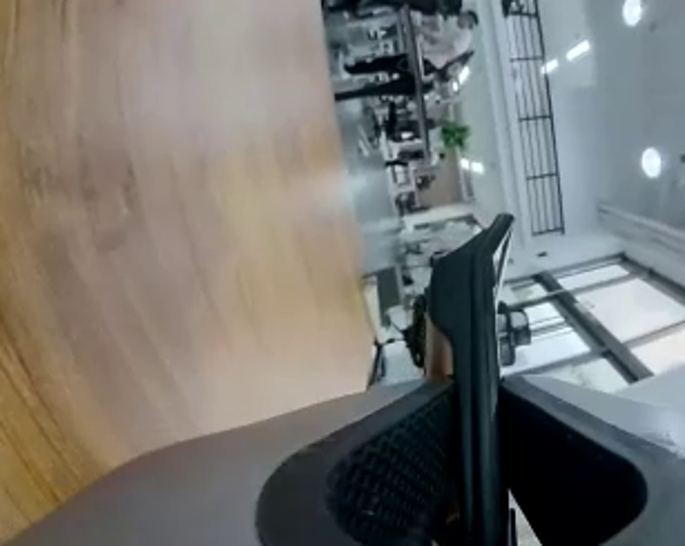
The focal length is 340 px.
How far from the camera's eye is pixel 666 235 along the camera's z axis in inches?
147.13

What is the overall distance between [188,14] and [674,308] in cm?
574.3

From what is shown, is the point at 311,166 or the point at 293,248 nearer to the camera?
the point at 293,248

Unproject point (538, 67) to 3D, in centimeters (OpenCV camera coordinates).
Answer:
(357.6, -400.7, 497.2)

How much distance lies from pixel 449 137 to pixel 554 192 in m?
5.620

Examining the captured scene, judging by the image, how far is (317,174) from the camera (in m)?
0.675

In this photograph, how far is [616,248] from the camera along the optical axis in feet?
16.387

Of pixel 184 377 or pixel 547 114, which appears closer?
pixel 184 377

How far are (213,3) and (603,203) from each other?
7807 millimetres

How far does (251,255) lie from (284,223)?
112mm

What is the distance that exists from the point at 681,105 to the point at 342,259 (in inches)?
235.53

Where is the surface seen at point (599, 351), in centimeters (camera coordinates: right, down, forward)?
(306.7, 112.9, 340.1)

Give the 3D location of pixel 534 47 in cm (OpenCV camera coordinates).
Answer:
(343.9, -439.0, 484.7)

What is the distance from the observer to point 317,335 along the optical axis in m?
0.548

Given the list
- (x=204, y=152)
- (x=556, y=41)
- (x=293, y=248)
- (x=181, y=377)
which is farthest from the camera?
(x=556, y=41)

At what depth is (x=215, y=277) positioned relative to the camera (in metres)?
0.327

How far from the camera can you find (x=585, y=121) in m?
5.097

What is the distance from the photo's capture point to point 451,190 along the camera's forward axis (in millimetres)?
6500

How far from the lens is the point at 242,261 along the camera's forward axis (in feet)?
1.230

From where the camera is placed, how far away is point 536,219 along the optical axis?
5.974 m

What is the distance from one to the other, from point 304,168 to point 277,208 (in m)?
0.160

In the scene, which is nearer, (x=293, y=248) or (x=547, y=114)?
(x=293, y=248)

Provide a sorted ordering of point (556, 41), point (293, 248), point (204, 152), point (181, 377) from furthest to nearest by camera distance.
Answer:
point (556, 41) → point (293, 248) → point (204, 152) → point (181, 377)
